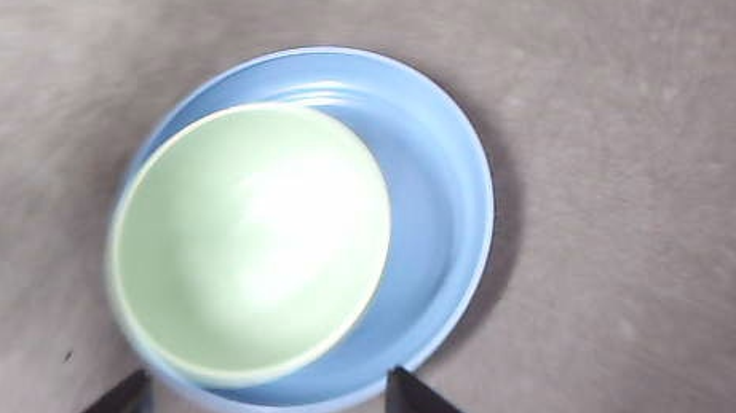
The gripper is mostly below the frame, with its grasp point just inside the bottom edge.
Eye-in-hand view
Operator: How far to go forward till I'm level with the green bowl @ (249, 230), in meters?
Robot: Around 0.252 meters forward.
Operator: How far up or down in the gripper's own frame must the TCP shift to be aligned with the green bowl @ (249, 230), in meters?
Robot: You'd move 0.072 meters down.
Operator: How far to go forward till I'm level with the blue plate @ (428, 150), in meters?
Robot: Around 0.257 meters forward.
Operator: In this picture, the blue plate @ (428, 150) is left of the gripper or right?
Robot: That's right.
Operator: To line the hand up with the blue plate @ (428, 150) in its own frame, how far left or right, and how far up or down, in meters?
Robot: It's 0.084 meters right and 0.029 meters down.
